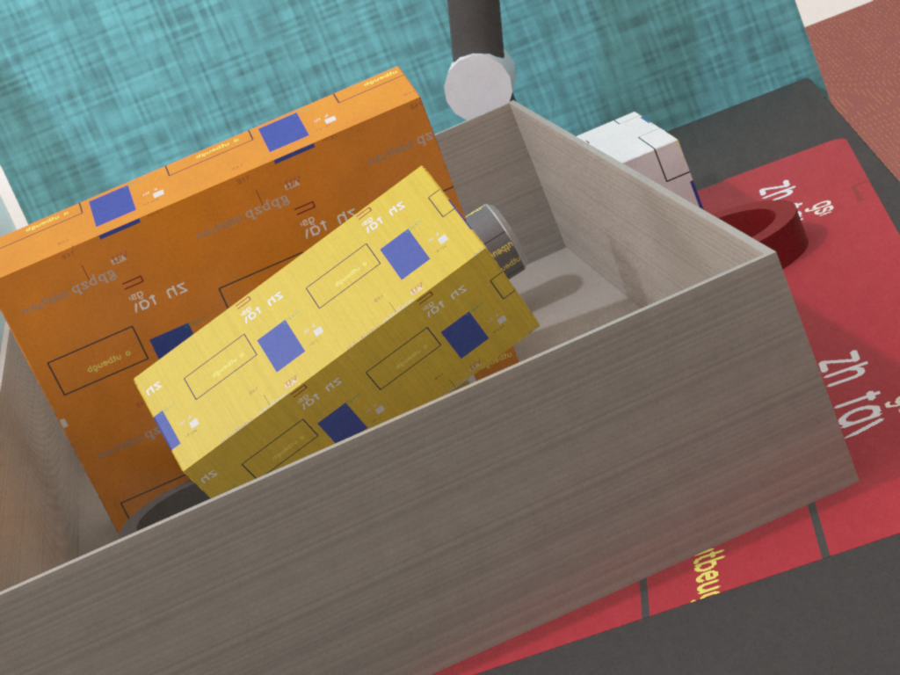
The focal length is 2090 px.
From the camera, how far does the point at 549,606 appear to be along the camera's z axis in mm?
969

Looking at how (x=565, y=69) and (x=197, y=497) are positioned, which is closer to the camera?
(x=197, y=497)

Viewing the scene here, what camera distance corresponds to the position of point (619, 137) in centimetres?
149.7

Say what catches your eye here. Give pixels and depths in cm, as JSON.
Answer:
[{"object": "box", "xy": [337, 341], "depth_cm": 102.8}]

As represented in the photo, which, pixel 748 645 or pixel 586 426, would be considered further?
pixel 586 426

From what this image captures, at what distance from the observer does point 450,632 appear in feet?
3.16

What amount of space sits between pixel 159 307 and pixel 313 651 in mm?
358

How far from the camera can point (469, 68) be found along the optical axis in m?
1.65

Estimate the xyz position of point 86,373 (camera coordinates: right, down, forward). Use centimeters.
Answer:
(-22.0, 2.2, 126.1)

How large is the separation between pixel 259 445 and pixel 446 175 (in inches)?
11.33

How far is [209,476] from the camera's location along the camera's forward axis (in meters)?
1.03

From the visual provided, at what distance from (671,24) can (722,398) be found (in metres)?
0.85

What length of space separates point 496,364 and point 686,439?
1.257 ft

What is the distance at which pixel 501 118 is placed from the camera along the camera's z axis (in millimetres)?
1522

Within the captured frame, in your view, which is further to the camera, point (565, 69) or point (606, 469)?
point (565, 69)

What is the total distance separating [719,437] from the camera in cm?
96.4

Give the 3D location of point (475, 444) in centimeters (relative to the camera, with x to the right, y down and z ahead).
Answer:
(1.2, 4.8, 94.5)

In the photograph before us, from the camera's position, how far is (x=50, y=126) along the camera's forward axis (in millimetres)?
1789
